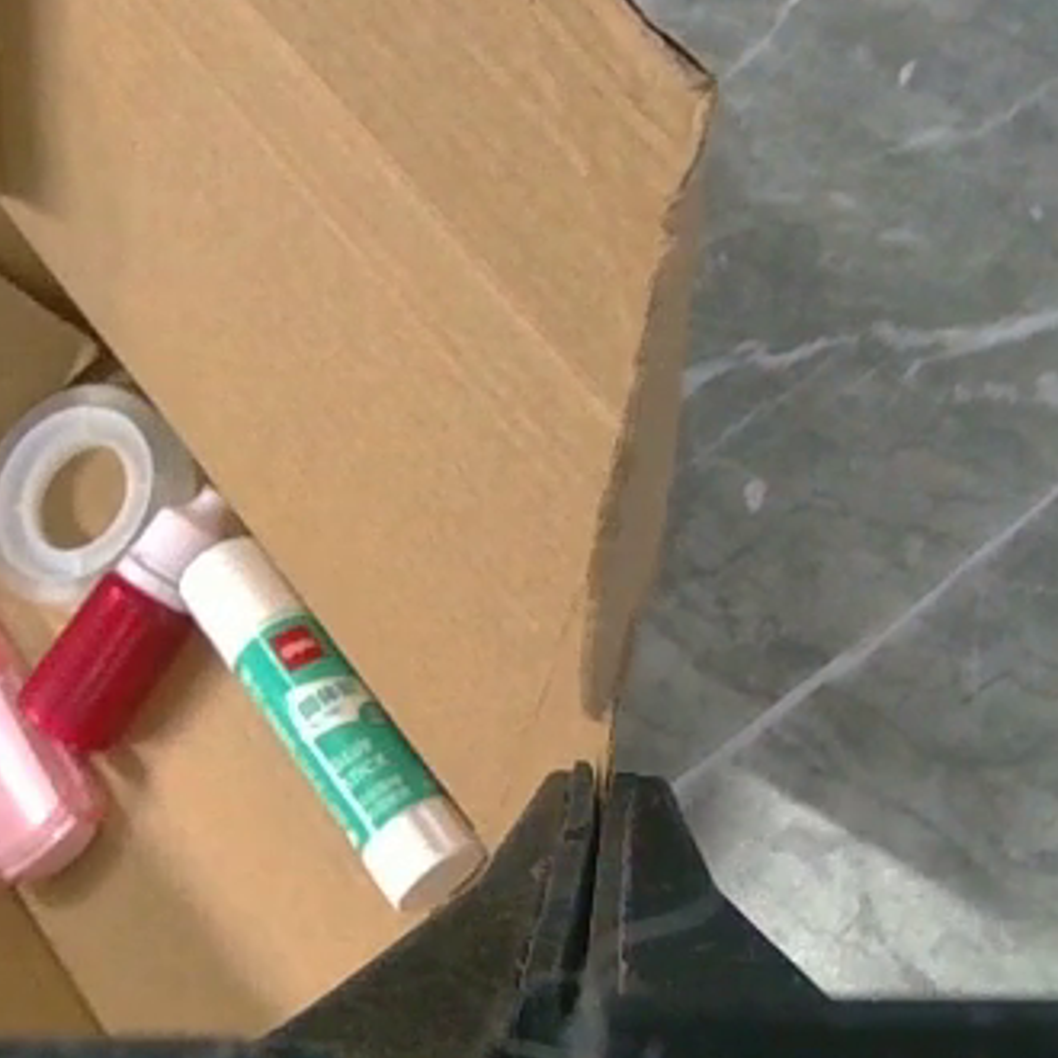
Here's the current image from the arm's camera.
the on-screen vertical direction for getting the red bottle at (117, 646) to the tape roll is up
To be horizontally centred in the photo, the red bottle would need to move right.
